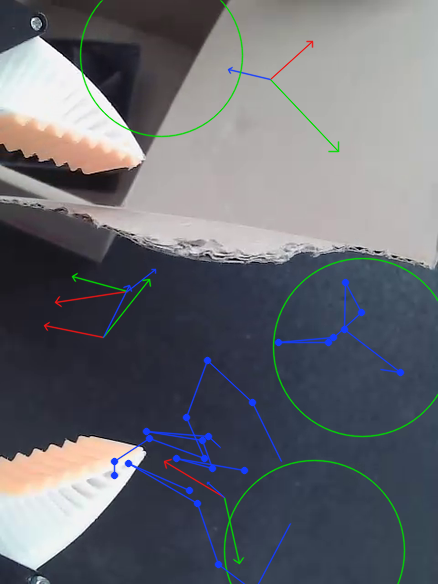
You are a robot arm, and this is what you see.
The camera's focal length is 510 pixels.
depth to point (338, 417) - 32 cm.
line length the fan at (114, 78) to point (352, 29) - 15 cm.
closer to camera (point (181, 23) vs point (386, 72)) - Point (386, 72).
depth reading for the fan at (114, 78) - 27 cm.
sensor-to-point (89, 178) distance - 29 cm.
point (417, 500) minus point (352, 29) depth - 14 cm.
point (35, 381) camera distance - 27 cm.
